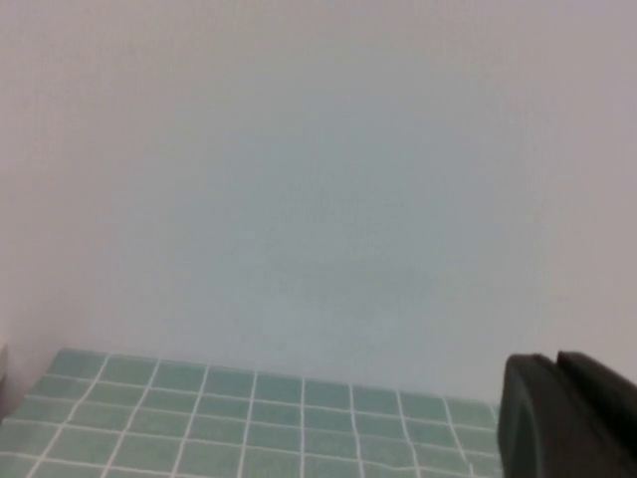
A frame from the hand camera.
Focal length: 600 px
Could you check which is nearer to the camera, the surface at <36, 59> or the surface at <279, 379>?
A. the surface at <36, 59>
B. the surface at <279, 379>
A
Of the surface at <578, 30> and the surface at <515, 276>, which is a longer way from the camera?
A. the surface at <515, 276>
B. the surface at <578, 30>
A
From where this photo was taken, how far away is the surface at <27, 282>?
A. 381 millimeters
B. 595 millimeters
B
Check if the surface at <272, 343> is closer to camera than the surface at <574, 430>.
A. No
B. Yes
A
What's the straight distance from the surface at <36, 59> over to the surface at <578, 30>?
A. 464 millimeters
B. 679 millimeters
A
